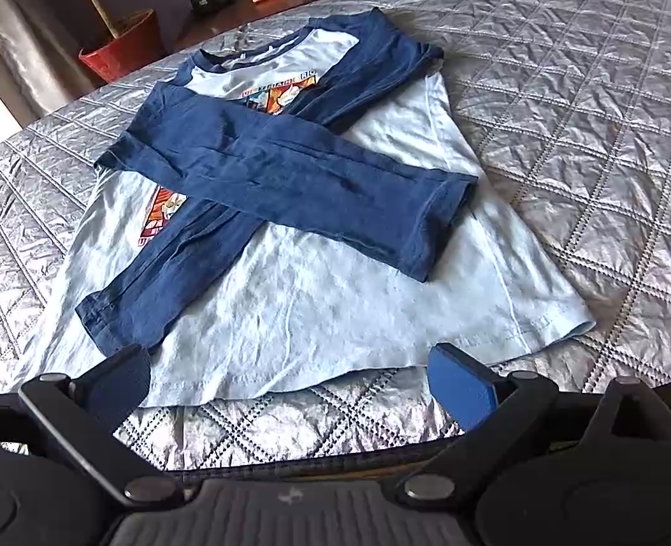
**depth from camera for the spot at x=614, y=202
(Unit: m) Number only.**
0.283

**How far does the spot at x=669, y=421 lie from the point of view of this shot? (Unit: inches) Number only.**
2.8

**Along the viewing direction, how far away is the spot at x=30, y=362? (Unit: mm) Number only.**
348

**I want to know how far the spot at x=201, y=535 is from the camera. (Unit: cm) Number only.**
5.0

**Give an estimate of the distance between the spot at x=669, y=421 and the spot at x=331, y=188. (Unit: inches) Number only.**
12.3

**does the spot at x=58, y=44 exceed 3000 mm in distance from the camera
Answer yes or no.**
no

